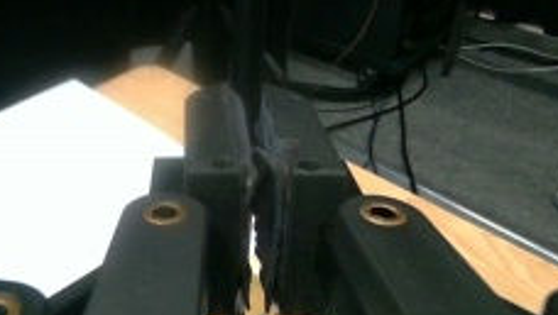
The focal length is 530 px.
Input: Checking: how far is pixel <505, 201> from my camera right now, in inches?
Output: 53.8 inches
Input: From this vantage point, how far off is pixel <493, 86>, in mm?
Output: 1759 millimetres
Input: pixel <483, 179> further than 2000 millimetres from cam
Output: nope
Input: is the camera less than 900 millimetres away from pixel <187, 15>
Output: nope
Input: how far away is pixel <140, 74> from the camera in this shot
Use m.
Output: 0.558 metres
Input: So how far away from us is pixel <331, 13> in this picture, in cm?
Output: 162.4 centimetres
